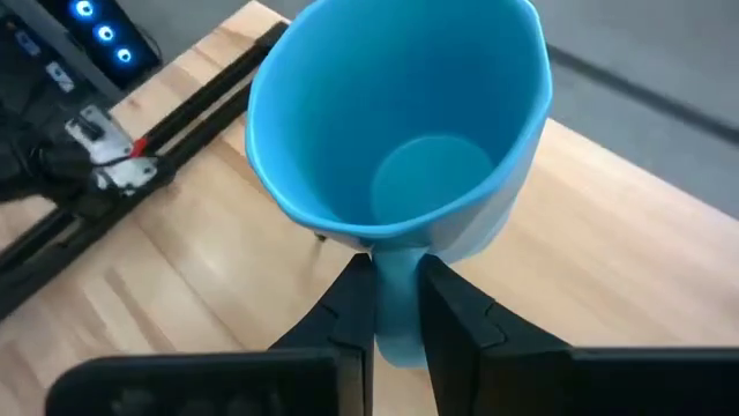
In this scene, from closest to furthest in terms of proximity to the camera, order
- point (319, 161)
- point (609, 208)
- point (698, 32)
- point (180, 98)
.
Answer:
point (319, 161), point (609, 208), point (180, 98), point (698, 32)

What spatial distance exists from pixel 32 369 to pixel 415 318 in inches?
21.98

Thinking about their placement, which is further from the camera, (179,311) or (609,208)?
(179,311)

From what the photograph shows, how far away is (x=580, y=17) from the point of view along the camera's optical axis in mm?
1688

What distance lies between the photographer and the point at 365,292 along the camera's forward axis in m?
0.079

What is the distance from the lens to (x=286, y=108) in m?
0.128

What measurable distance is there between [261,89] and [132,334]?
45.5cm

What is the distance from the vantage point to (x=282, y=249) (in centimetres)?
46.8

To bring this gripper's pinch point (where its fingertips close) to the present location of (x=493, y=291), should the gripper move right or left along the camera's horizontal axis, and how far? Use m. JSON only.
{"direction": "right", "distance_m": 0.081}

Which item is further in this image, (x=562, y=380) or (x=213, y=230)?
(x=213, y=230)

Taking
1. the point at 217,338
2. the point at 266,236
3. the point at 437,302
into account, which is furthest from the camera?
the point at 266,236

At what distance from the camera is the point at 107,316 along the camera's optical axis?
460 millimetres

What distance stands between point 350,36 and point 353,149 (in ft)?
0.154

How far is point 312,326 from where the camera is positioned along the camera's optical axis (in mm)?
64

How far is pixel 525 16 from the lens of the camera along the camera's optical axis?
0.100 metres

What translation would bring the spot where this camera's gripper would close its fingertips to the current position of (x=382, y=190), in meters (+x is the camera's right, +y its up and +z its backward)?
(-0.003, 0.026, -0.068)

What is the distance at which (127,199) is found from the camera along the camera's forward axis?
510mm

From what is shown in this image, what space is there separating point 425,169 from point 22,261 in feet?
1.904

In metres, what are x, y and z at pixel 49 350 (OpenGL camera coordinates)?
(-0.385, -0.175, -0.451)

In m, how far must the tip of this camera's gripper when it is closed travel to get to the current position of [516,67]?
0.071

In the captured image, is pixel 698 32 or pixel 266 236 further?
pixel 698 32

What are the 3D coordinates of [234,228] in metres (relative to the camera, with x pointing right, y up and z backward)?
(-0.171, -0.029, -0.488)

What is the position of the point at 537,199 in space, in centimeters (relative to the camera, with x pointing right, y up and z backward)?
(13.5, 0.5, -29.7)

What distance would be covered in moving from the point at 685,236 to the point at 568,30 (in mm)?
1743

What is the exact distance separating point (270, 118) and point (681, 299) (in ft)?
0.968

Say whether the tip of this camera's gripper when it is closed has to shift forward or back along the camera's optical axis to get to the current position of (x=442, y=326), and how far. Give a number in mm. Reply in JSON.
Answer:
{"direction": "back", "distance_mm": 31}

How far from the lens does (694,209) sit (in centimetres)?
27.8
